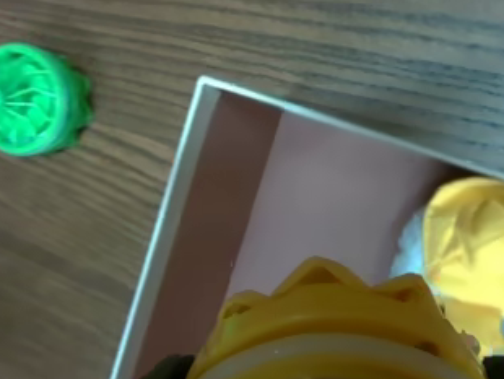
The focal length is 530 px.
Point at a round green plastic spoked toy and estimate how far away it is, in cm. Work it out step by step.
Location: (28, 91)
Edges: (29, 44), (29, 155)
Apparent span = 155 - 44 = 111 px
Actual span ≈ 5.0 cm
Distance from the camera = focal length * actual span / apparent span = 530 * 5.0 / 111 = 23.9 cm
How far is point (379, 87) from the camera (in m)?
0.238
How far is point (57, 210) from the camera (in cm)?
26.9
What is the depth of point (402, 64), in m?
0.236
